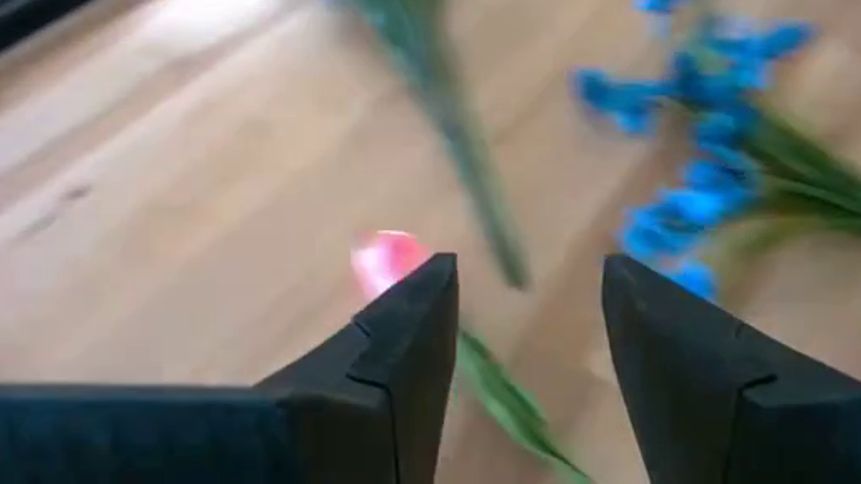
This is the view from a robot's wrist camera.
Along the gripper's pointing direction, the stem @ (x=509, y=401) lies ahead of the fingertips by 102 millimetres.
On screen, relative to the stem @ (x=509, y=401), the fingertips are higher.
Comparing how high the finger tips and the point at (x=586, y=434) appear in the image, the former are higher.
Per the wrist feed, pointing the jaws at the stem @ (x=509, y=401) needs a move down.
